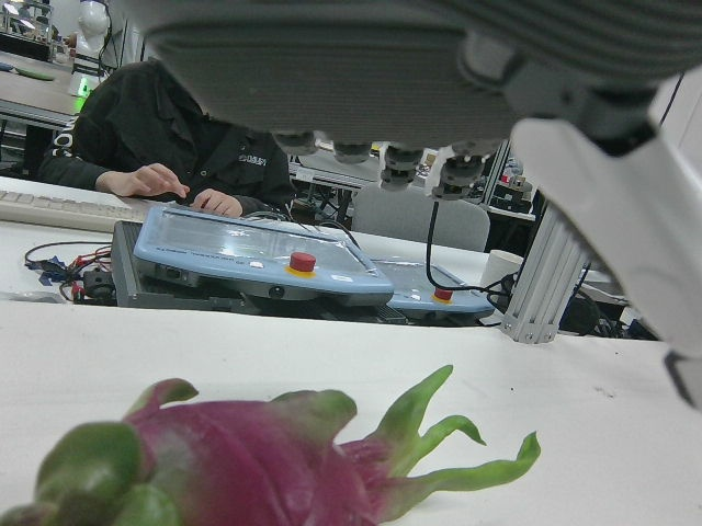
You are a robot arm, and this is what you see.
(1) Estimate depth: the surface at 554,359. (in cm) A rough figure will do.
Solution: The depth is 58 centimetres.
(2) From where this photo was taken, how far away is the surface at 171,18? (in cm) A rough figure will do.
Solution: Close to 8 centimetres.
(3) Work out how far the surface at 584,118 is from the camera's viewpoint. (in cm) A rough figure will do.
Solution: About 8 centimetres from the camera.
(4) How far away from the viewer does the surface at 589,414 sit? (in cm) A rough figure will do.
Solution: Somewhere near 47 centimetres.
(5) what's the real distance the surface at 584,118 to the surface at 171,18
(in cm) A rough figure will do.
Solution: They're about 7 centimetres apart.
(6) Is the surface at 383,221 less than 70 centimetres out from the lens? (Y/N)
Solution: N
